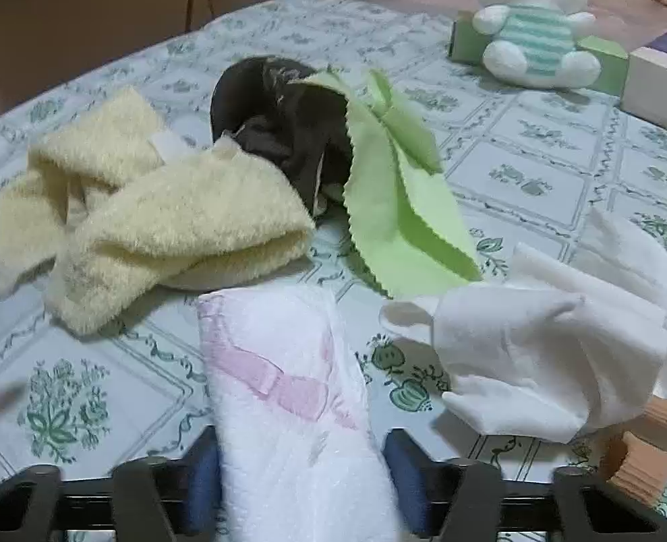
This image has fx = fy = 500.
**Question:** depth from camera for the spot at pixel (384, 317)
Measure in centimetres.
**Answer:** about 18.0 cm

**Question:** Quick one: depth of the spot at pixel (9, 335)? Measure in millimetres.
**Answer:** about 201 mm

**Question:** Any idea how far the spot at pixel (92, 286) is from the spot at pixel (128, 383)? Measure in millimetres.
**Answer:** about 44 mm

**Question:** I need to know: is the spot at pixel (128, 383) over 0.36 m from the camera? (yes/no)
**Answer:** no

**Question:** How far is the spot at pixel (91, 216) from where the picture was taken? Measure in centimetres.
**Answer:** about 19.8 cm

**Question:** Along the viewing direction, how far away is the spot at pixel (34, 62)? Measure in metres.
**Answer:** about 1.092 m

